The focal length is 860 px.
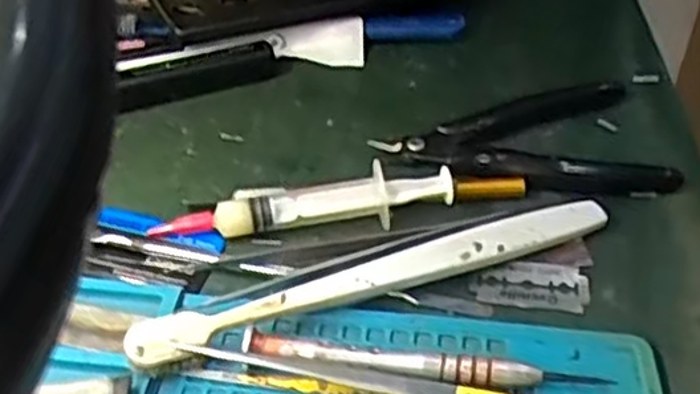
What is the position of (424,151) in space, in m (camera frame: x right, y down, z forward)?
(0.031, -0.019, 0.365)

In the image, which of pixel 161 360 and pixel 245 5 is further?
pixel 245 5

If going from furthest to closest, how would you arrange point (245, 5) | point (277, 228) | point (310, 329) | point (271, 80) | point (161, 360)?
point (245, 5) > point (271, 80) > point (277, 228) > point (310, 329) > point (161, 360)

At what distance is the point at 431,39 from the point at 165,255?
20.4 centimetres

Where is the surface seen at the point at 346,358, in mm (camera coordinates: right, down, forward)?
(-1, 51, 270)

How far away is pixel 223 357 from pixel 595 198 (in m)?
0.167

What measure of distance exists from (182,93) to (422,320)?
17.0 centimetres

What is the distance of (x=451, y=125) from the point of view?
1.241ft

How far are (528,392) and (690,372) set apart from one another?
0.056 m

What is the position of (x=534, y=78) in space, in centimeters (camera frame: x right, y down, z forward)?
(8.7, -5.5, 40.9)

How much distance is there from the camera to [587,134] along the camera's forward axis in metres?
0.390

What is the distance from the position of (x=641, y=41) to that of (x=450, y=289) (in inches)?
8.48

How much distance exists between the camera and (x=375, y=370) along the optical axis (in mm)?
269

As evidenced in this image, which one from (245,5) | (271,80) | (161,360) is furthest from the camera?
(245,5)

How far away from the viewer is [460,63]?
1.422 feet

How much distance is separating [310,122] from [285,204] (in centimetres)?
7.5

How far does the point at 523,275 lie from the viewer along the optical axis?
316 millimetres

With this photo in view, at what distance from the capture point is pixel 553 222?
330 millimetres

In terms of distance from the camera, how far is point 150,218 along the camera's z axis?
0.333 metres

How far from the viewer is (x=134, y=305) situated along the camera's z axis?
29.5 cm

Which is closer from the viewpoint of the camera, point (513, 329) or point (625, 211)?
point (513, 329)

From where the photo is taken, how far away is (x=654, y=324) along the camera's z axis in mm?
299
